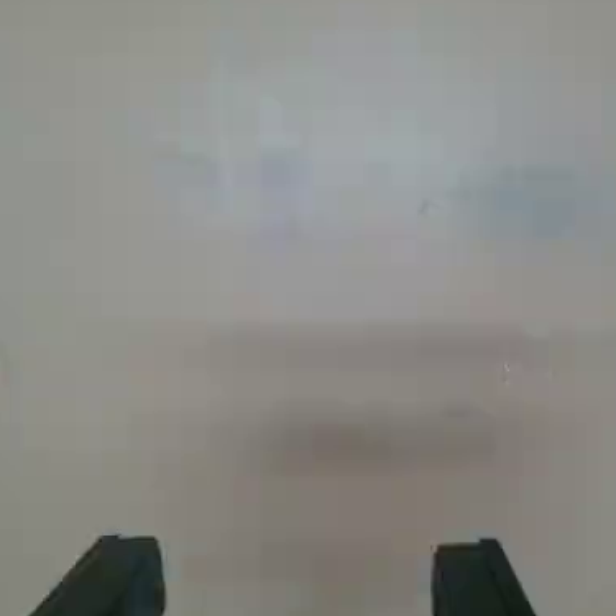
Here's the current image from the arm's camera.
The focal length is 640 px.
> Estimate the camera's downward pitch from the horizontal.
82°
